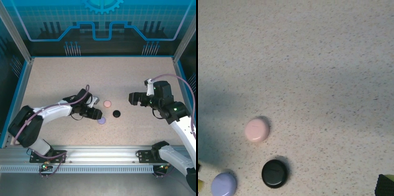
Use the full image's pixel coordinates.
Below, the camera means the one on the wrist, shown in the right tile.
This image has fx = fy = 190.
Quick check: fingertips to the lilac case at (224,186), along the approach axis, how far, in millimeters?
177 millimeters
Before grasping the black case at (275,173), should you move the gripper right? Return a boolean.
False
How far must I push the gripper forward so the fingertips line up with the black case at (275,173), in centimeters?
17.2 centimeters
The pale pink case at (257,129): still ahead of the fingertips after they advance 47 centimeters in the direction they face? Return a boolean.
False
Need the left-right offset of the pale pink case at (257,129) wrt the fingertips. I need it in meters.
Left 0.051 meters
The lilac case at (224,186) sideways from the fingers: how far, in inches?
Left 4.3 inches
